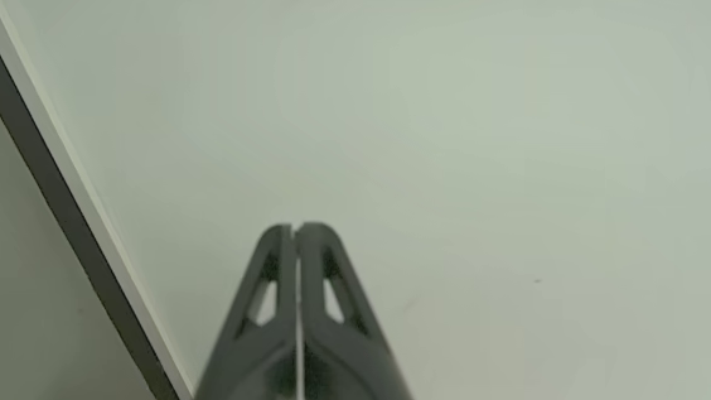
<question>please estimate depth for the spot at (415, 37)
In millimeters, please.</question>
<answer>635 millimeters</answer>
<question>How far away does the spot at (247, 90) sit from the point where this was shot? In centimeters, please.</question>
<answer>67.3 centimeters</answer>
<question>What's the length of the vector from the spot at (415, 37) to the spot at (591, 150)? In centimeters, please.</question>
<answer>23.7 centimeters</answer>
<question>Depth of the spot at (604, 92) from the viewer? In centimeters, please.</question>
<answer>66.5 centimeters</answer>
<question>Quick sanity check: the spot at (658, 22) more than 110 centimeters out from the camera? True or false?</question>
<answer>False</answer>
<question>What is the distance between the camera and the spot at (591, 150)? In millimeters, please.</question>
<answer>705 millimeters</answer>
